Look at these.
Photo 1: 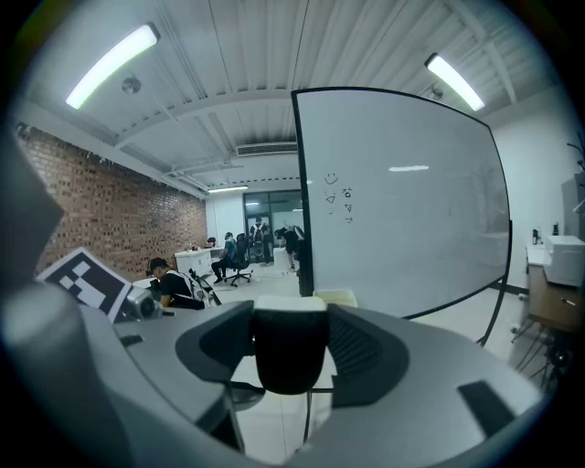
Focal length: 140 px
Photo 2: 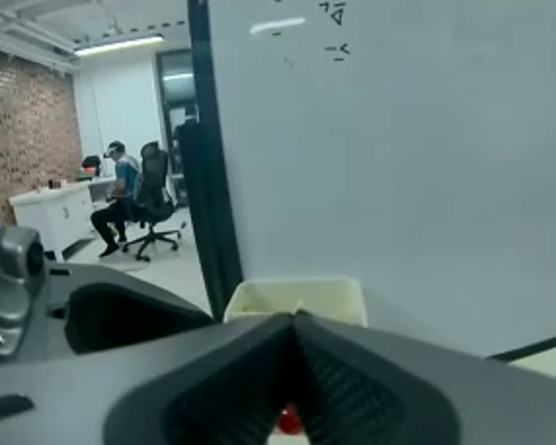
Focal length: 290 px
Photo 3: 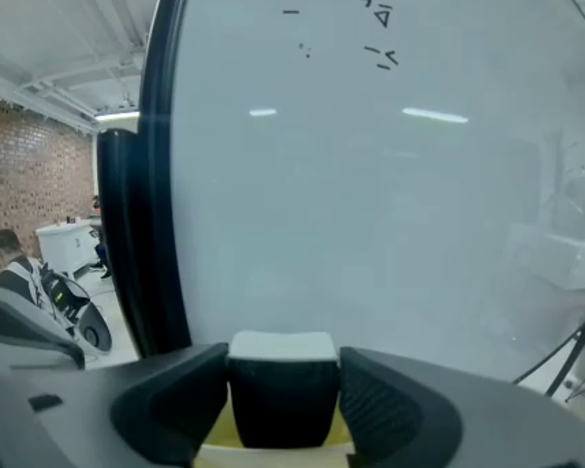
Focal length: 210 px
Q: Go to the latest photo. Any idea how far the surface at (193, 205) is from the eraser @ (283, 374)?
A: Best guess: 10 cm.
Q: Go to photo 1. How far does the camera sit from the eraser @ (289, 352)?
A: 8 cm or so.
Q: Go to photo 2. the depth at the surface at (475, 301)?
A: 29 cm from the camera.
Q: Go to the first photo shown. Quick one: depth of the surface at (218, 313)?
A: Roughly 6 cm from the viewpoint.
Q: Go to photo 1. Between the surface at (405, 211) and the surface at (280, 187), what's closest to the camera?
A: The surface at (405, 211) is nearer.
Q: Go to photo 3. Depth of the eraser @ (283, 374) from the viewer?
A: Roughly 8 cm.
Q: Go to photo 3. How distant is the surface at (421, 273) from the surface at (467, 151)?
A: Estimated: 9 cm.
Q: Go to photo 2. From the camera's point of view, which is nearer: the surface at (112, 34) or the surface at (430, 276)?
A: The closer one is the surface at (430, 276).
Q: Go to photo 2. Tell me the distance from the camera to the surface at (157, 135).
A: It's roughly 329 cm from the lens.
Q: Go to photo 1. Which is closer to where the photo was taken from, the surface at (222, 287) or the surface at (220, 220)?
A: The surface at (222, 287) is closest.
